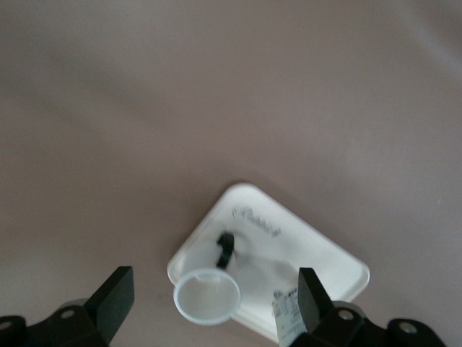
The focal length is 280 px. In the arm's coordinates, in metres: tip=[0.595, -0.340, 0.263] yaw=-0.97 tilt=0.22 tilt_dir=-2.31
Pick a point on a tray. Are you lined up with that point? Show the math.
Tray: at (318, 254)
Spot straight below the gripper: (216, 164)
Gap right in the picture ≈ 0.167 m
Gap up in the picture ≈ -0.162 m
Picture right, in the arm's axes = (cos(yaw), sin(yaw)) = (cos(-0.97), sin(-0.97)) = (0.565, -0.825)
Picture up, in the arm's axes = (-sin(yaw), cos(yaw)) = (0.825, 0.565)
Move = gap right × picture right + gap up × picture up = 0.167 × (0.565, -0.825) + (-0.162) × (0.825, 0.565) = (-0.039, -0.229) m
Target = tip + move = (0.595, -0.340) + (-0.039, -0.229) = (0.556, -0.569) m
Distance to move = √((-0.039)² + (-0.229)²) = 0.232 m
Lined up (within 0.02 m)? 0.232 ≥ 0.02, so no
